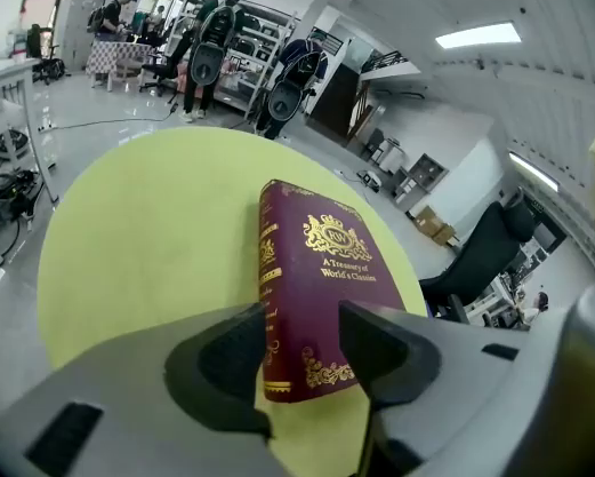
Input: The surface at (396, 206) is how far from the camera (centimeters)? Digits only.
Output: 318.2
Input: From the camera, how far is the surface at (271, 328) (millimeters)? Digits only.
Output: 114
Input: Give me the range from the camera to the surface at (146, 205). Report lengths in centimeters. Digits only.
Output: 14.5
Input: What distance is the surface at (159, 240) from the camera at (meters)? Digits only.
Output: 0.136
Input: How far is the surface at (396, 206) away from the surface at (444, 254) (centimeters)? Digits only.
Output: 151.9
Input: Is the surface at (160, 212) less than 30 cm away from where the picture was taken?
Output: Yep.
